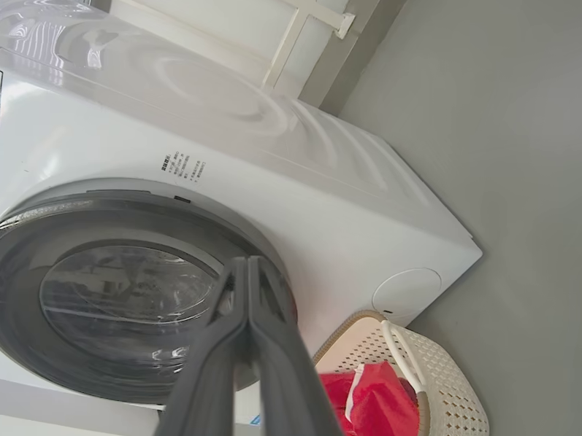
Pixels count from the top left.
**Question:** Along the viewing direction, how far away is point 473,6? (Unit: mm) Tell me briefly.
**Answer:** From where the picture was taken, point 473,6 is about 777mm away.

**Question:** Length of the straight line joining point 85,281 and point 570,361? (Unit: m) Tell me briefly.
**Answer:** The segment joining point 85,281 and point 570,361 has a length of 0.613m.

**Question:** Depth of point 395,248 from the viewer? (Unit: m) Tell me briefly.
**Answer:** The z-distance from the camera to point 395,248 is 0.510m.

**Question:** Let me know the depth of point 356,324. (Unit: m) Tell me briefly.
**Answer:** In camera coordinates, point 356,324 has a depth of 0.566m.

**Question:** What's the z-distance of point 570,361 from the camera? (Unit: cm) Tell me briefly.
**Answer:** The depth of point 570,361 is 44.1cm.

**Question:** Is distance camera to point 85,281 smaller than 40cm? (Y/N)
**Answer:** N

